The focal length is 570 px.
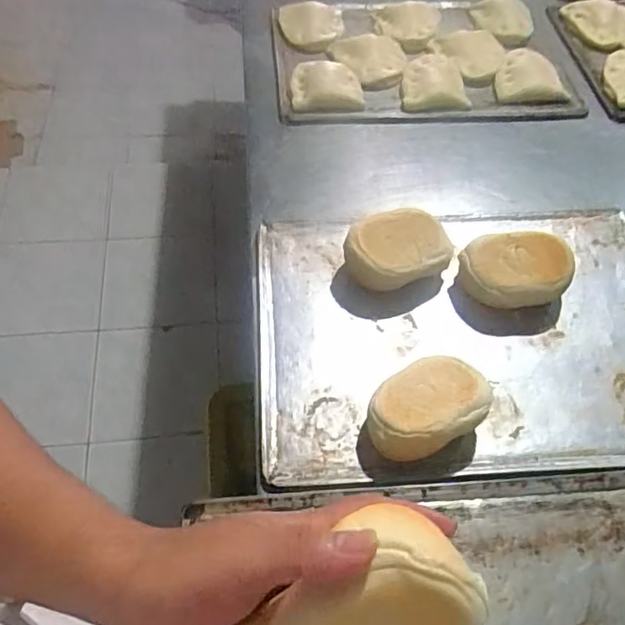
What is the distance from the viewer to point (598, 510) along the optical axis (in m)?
0.47

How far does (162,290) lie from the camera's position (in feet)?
5.03

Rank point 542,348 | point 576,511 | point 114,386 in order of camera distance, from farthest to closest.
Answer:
point 114,386
point 542,348
point 576,511

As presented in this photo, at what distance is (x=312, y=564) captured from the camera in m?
0.22

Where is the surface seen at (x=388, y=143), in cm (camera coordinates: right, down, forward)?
(10.6, -23.5, 80.1)

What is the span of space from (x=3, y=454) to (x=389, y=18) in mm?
962

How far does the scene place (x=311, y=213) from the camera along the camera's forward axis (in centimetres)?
70.5

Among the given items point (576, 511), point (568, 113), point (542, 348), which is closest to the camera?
point (576, 511)

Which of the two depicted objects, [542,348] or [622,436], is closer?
[622,436]

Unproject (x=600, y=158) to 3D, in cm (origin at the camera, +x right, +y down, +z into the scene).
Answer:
(38.8, -20.7, 77.0)

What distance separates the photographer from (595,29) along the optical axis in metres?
0.96

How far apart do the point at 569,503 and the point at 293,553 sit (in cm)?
34.9

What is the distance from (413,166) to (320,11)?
388mm

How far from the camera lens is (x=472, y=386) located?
50.8 centimetres

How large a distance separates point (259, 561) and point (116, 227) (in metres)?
1.57

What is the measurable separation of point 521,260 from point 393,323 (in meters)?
0.15

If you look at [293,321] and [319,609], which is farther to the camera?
[293,321]

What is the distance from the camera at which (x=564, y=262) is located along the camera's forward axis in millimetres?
593

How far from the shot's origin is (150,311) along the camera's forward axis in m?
1.49

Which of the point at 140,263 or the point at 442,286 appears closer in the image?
the point at 442,286

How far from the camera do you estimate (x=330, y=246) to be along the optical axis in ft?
2.24

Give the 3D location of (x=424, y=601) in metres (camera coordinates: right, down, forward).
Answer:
(0.045, 0.117, 0.225)

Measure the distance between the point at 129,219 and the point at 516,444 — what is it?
1.40 m
